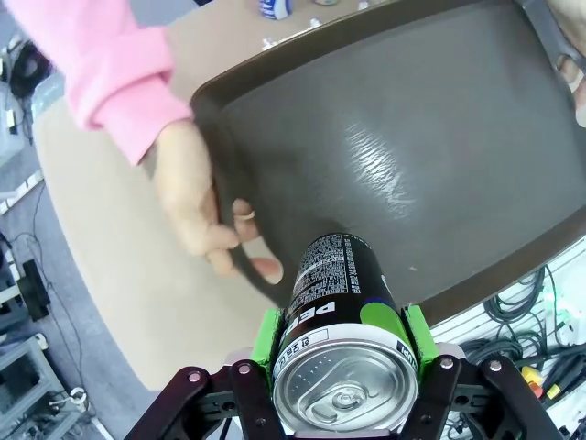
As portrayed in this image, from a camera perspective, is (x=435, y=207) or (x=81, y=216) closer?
(x=435, y=207)

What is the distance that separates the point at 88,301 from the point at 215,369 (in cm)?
142.1

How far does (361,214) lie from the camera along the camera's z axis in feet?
1.091

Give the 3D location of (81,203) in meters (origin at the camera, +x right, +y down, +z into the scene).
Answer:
(-0.379, -0.035, 0.515)

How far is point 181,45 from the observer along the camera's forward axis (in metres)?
0.459

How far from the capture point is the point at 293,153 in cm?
32.5

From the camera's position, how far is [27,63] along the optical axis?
133.8 cm

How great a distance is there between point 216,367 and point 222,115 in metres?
0.439

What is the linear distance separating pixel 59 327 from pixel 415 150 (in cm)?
214.9

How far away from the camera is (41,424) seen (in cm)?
149.6

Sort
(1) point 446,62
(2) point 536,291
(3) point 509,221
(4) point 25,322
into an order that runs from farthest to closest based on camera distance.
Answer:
(4) point 25,322 > (2) point 536,291 > (3) point 509,221 > (1) point 446,62

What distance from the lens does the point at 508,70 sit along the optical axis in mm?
298

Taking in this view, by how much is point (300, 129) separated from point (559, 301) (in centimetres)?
75.6

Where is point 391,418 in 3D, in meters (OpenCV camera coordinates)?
(0.035, 0.068, 0.098)

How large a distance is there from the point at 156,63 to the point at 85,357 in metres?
2.060

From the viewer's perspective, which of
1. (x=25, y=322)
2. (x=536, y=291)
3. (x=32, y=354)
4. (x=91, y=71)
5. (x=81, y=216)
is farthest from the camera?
(x=25, y=322)

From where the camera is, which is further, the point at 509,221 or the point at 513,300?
the point at 513,300

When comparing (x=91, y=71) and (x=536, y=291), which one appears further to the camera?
(x=536, y=291)

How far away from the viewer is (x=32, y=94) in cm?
138.5

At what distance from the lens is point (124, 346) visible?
56.1 cm

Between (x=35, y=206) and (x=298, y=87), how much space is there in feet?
6.194

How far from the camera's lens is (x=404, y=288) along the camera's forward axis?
0.344m

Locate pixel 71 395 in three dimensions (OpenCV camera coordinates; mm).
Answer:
(-1426, 1114, 1601)
